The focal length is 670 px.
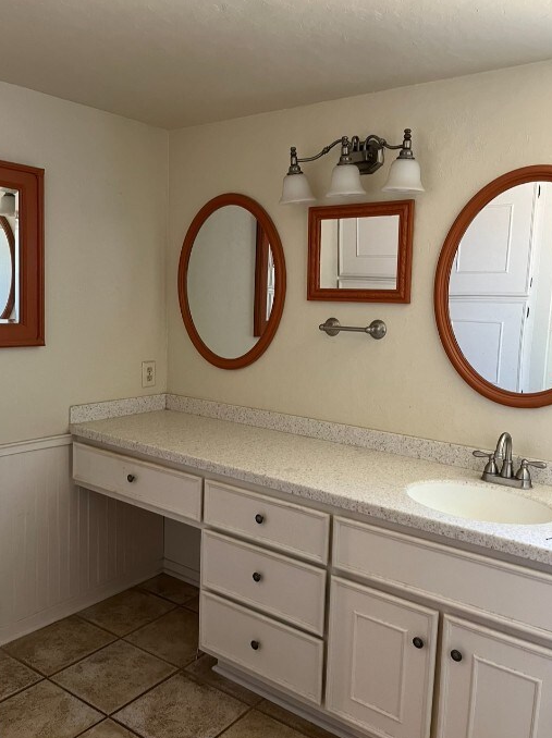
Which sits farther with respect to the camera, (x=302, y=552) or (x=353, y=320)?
(x=353, y=320)

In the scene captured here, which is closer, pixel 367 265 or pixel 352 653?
pixel 352 653

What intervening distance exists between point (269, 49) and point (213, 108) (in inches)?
26.4

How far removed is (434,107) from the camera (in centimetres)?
220

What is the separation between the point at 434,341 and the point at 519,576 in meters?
0.87

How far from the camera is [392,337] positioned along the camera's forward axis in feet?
7.70

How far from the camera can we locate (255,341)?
272 centimetres

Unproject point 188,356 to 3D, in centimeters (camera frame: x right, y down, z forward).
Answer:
(-39, -6, 297)

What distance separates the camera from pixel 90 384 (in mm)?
2754

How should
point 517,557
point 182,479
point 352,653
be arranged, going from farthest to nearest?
1. point 182,479
2. point 352,653
3. point 517,557

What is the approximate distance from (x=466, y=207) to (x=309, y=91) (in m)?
0.69

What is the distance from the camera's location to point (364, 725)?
6.29ft

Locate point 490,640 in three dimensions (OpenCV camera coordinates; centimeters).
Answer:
(54, 68, 167)

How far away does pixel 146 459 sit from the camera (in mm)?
2426

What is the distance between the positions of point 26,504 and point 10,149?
1321mm

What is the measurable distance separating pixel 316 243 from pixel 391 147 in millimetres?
441

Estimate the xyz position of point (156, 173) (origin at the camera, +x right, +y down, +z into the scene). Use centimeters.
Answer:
(-53, -86, 292)

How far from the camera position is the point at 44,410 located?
2.59 m

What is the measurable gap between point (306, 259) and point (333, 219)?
0.19 m

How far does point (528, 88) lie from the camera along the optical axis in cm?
202

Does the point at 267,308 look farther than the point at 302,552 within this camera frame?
Yes

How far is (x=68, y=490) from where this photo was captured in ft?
8.86

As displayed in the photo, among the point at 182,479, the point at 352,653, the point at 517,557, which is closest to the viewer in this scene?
the point at 517,557
